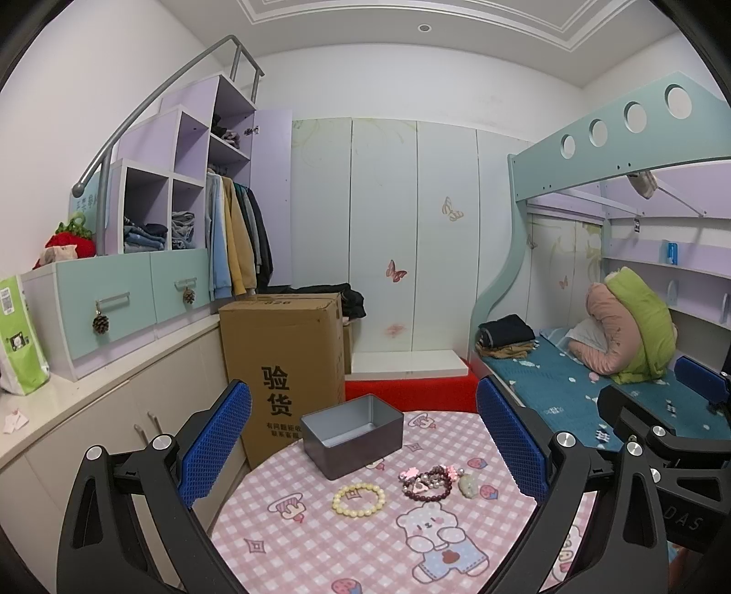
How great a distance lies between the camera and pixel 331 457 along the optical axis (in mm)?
352

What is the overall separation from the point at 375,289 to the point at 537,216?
121.0 cm

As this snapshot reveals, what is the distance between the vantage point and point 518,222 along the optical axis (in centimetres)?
155.2

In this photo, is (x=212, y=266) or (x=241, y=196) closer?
(x=212, y=266)

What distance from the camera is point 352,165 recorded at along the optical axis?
1545 millimetres

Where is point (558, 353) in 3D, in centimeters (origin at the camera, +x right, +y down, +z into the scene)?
(122.5, 30.6, 141.5)

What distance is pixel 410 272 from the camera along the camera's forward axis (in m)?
1.664

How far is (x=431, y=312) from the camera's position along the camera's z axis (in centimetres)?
170.7

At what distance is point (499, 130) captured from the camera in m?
1.473

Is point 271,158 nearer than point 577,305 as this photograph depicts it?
Yes

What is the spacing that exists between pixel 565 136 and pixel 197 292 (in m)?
1.775

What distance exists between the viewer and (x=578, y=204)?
4.862ft

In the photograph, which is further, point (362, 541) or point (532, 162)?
point (532, 162)

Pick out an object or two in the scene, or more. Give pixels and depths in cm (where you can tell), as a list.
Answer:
- red step (410, 388): 140.1 cm
- open grey tin box (352, 434)
- cream bead bracelet (358, 500)
- pale green pendant (468, 485): 32.1 cm
- pink checked cloth (320, 539): 25.0 cm
- low cabinet (91, 411)

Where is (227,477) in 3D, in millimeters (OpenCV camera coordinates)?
(-576, 745, 952)

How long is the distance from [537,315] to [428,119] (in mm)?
1495

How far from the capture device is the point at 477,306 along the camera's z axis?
1.666m

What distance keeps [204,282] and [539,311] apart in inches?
78.57
